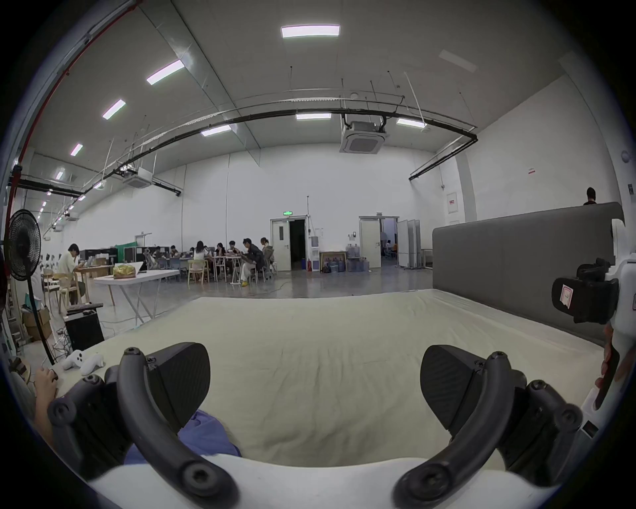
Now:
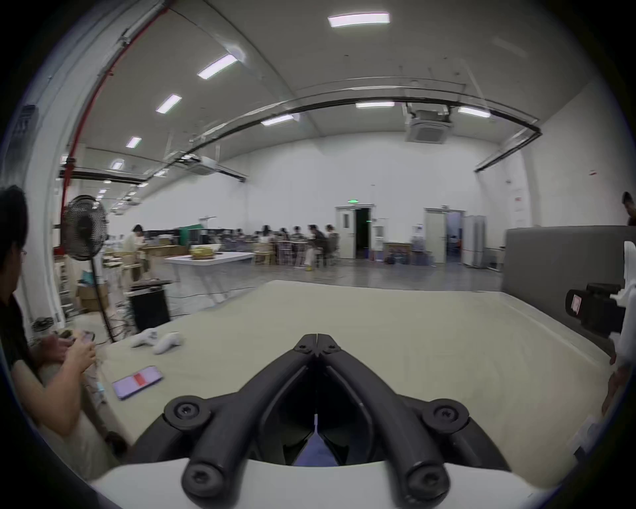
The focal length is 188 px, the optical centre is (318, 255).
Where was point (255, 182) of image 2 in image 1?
[191, 195]
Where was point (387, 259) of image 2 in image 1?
[323, 268]
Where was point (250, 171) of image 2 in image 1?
[186, 184]
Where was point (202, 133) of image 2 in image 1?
[141, 143]
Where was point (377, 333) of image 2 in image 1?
[292, 345]
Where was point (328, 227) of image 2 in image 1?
[262, 240]
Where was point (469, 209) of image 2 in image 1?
[403, 214]
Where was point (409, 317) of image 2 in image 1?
[330, 325]
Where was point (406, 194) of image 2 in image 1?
[341, 204]
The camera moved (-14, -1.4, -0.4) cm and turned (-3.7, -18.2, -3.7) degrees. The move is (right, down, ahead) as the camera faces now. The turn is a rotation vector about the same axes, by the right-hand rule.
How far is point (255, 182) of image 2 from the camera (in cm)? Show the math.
Match in image 1: (191, 195)
Lens distortion: too large to triangulate
Depth ≈ 833.8 cm
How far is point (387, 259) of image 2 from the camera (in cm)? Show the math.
Match in image 1: (323, 268)
Lens distortion: small
Corrected for the turn = (323, 268) rotated by (3.7, 18.2, 3.7) degrees = (385, 258)
Parallax in x = 385 - 387 = -2 px, too small to triangulate
Depth ≈ 648.8 cm
